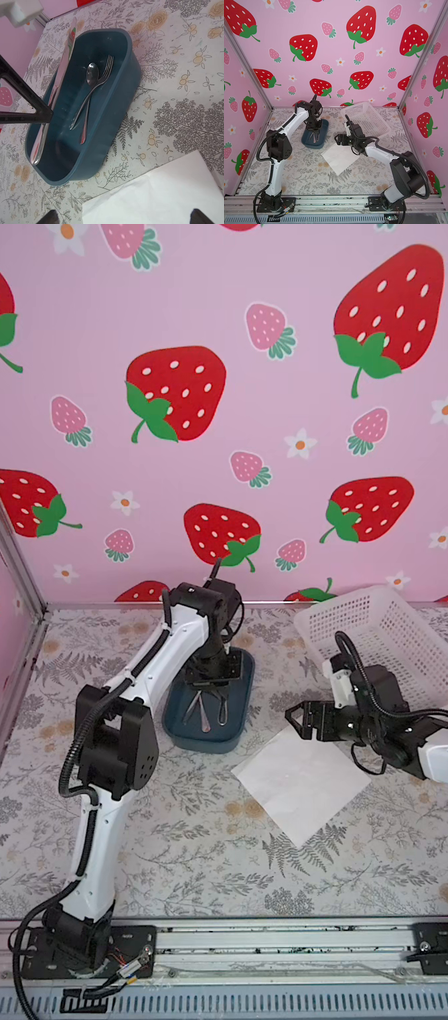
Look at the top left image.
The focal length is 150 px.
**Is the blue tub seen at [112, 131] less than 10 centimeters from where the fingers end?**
No.

